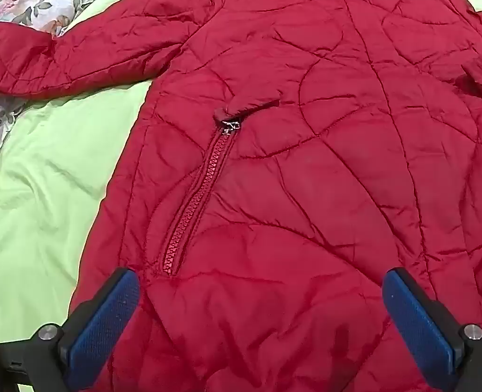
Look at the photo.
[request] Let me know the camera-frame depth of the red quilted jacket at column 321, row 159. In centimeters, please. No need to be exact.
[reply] approx. 21 cm
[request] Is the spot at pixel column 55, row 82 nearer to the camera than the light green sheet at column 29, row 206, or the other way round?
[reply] the light green sheet at column 29, row 206
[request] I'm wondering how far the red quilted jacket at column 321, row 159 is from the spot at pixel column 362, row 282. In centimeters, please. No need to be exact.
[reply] approx. 9 cm
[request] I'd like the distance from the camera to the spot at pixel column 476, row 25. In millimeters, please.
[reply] approx. 260 mm
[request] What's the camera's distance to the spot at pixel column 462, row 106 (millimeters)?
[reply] approx. 227 mm
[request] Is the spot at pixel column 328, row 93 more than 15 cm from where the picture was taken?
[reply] yes
